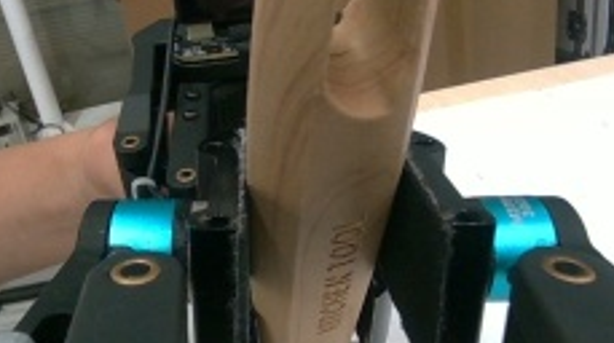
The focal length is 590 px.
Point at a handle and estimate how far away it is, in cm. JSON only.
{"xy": [315, 172], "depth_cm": 8.0}
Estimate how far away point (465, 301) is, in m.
0.079
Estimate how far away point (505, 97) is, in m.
0.561
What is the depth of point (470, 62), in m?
1.923
